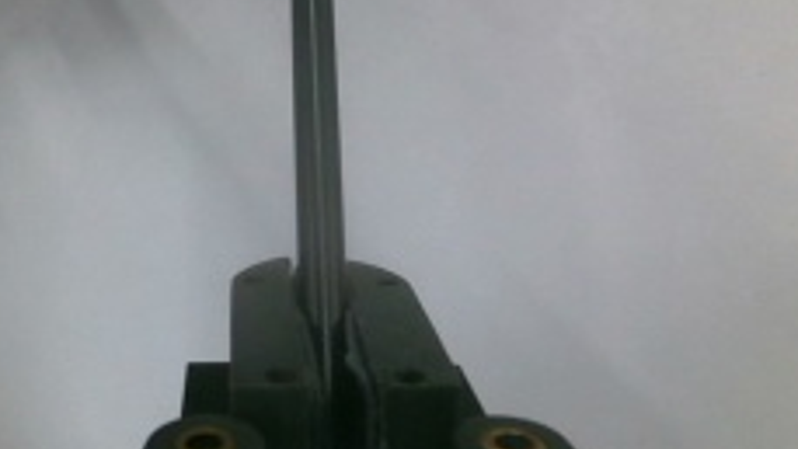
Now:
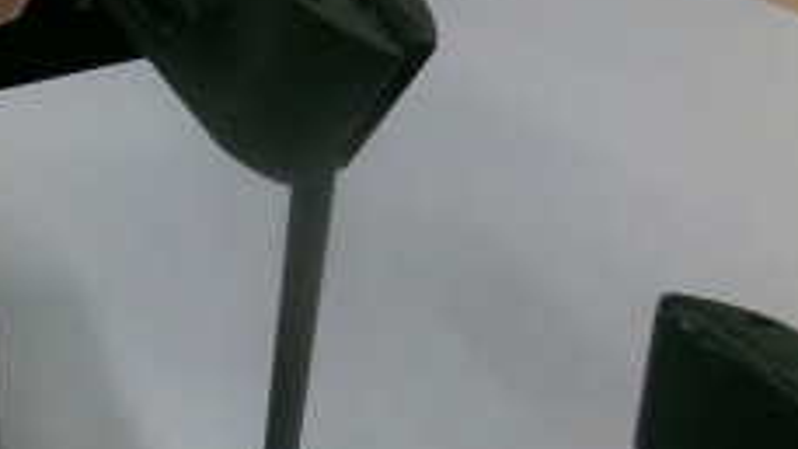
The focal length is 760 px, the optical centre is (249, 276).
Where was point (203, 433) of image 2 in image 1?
[160, 141]
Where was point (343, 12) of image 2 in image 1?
moved
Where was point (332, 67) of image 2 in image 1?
moved
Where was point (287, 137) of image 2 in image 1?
moved
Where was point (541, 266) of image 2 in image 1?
out of view
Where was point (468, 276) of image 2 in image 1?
out of view
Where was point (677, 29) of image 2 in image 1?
out of view
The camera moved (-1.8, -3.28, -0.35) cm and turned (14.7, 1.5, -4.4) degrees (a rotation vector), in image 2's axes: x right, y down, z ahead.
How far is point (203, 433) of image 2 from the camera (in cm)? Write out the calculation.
In image 1: (160, 141)
Lens distortion: small
Without the rotation = (160, 141) rotated by (-14.7, -1.5, 4.4) degrees = (144, 330)
Parallax in y = 330 − 433 = -103 px
Pixels from centre = 330 − 276 = 54 px
Depth = (focal length × move down − pixels from centre × move ahead) / parallax = (760 × (-3.28) − 54 × (-0.35)) / (-103) = (-2492.8 − (-18.9)) / (-103) = -2473.9 / (-103) = 24.0 cm
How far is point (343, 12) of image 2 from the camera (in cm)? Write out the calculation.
In image 1: it moved, so can't triangulate
Depth by eye ≈ 8.4 cm
